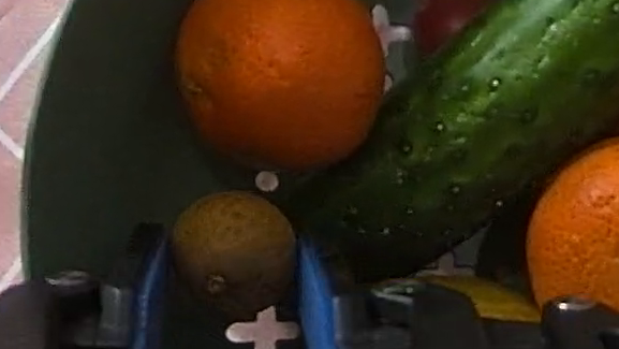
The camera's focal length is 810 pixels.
For the cucumber to end up at the small tan round fruit located at (233, 242), does it shift right or left?
Answer: left
Is the 6 centimetres finger gap too small to fit the small tan round fruit located at (233, 242)? Reply YES or NO.
Answer: NO
In the camera image, is the cucumber up or down from the small tan round fruit located at (233, 242)?
Answer: up
